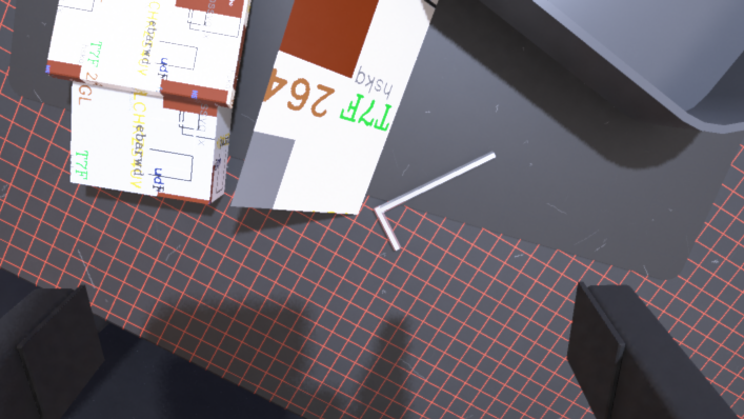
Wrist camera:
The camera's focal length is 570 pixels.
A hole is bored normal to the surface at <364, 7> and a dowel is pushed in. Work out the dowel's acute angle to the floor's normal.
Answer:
53 degrees
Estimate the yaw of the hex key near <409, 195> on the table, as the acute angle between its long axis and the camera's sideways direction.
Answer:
26 degrees
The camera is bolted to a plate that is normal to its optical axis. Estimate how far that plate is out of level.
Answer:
12 degrees
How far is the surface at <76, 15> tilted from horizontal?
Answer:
20 degrees
